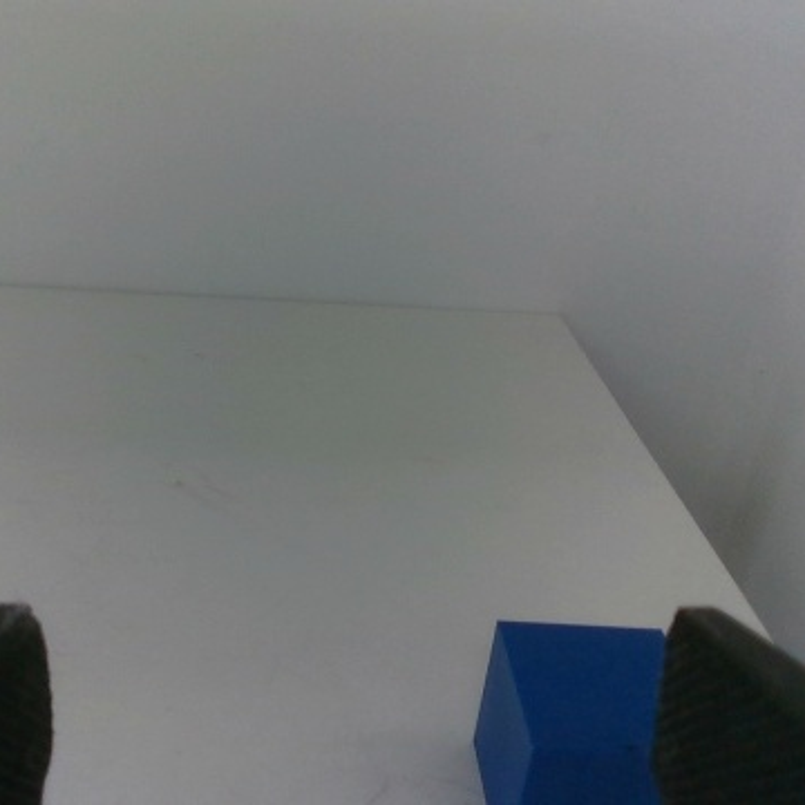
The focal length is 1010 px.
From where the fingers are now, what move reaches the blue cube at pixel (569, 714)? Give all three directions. right: 2.4 inches, down: 3.9 inches, forward: 4.7 inches
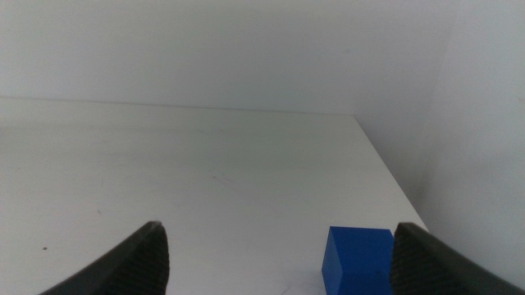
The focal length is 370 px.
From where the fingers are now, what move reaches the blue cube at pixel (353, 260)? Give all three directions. right: 2.3 inches, down: 3.9 inches, forward: 4.8 inches
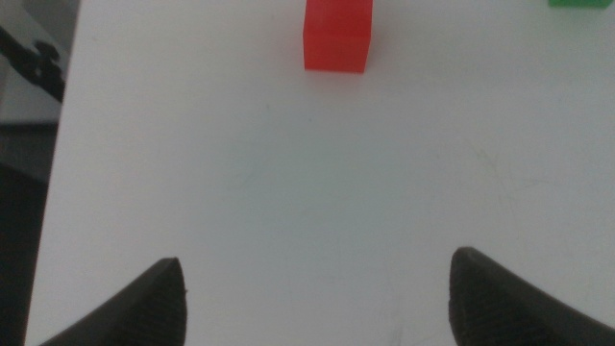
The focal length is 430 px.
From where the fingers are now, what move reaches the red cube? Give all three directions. right: 0.7 inches, up: 2.1 inches, forward: 9.4 inches
